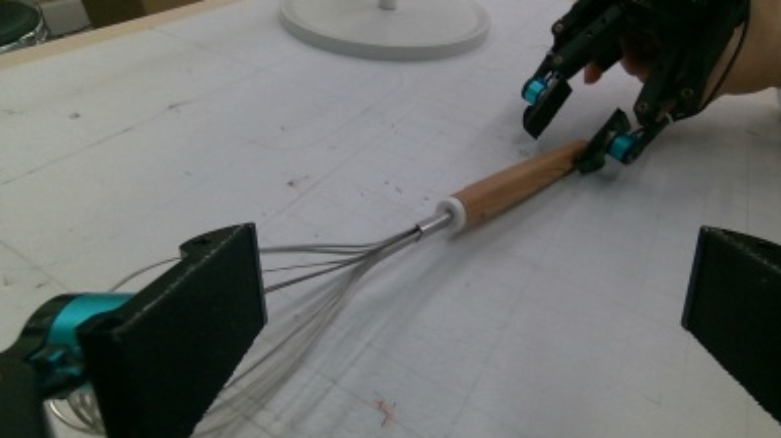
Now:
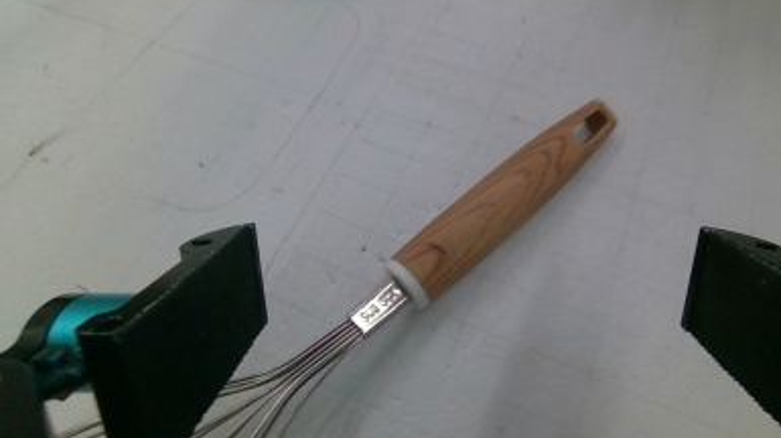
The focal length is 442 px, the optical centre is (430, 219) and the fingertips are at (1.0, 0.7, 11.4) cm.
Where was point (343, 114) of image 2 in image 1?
[384, 119]
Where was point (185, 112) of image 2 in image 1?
[277, 103]
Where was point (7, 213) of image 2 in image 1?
[147, 132]
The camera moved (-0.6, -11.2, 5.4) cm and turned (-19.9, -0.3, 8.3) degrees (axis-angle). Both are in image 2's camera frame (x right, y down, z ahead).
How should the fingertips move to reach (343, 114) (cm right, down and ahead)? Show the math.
Match in image 1: (384, 119)
Lens distortion: small
Corrected for the turn = (384, 119) rotated by (19.9, 0.3, -8.3) degrees = (351, -54)
Parallax in y = -54 - 114 = -168 px
Pixels from centre = -54 - 219 = -273 px
Depth = (focal length * move down - pixels from centre * move ahead) / parallax = (442 * (-11.2) - (-273) * 5.4) / (-168) = (-4950.4 - (-1474.2)) / (-168) = -3476.2 / (-168) = 20.7 cm
Right of the camera = (x - centre x) * depth / focal length = (343 - 430) * 20.7 / 442 = -4.1 cm
Down from the camera = (y - centre y) * depth / focal length = (114 - 219) * 20.7 / 442 = -4.9 cm
Offset = (right, down, depth) - fingertips = (-4.1, -4.9, 20.7) - (1.0, 0.7, 11.4) = (-5.1, -5.6, 9.3) cm
Would closing now pinch that exact spot? no
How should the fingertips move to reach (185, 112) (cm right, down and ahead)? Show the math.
Match in image 1: (277, 103)
Lens distortion: small
Corrected for the turn = (277, 103) rotated by (19.9, 0.3, -8.3) degrees = (225, -55)
Parallax in y = -55 - 112 = -167 px
Pixels from centre = -55 - 219 = -274 px
Depth = (focal length * move down - pixels from centre * move ahead) / parallax = (442 * (-11.2) - (-274) * 5.4) / (-167) = (-4950.4 - (-1479.6)) / (-167) = -3470.8 / (-167) = 20.8 cm
Right of the camera = (x - centre x) * depth / focal length = (185 - 430) * 20.8 / 442 = -11.5 cm
Down from the camera = (y - centre y) * depth / focal length = (112 - 219) * 20.8 / 442 = -5.0 cm
Offset = (right, down, depth) - fingertips = (-11.5, -5.0, 20.8) - (1.0, 0.7, 11.4) = (-12.5, -5.7, 9.4) cm
Would closing now pinch that exact spot? no
